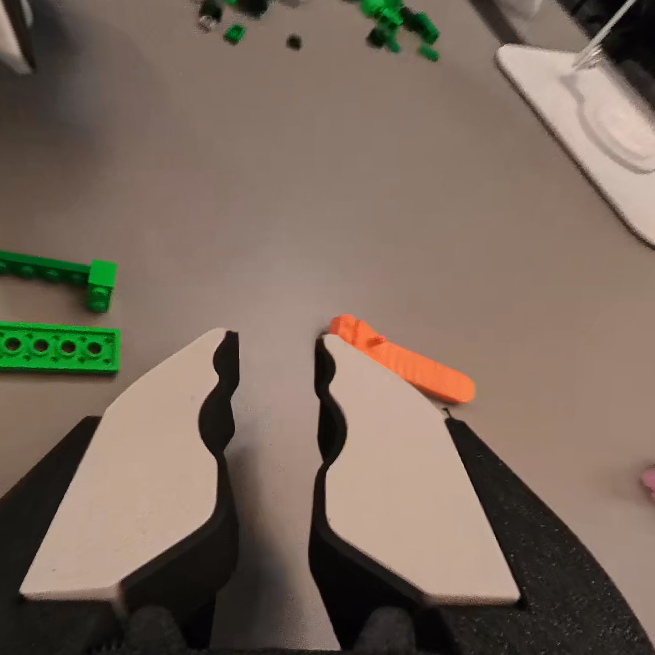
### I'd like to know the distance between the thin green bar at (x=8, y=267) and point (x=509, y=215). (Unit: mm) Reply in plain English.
The thin green bar at (x=8, y=267) and point (x=509, y=215) sit about 284 millimetres from each other.

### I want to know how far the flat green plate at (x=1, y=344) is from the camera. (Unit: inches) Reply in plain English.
From where the picture was taken, the flat green plate at (x=1, y=344) is about 5.2 inches away.

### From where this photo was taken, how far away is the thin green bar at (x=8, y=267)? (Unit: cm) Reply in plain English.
The z-distance from the camera to the thin green bar at (x=8, y=267) is 14.6 centimetres.

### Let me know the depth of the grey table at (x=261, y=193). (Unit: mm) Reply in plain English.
The grey table at (x=261, y=193) has a depth from the camera of 227 millimetres.

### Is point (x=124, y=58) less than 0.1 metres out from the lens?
Nope

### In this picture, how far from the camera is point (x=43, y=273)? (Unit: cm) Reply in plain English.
From the viewpoint of this photo, point (x=43, y=273) is 15.2 centimetres away.

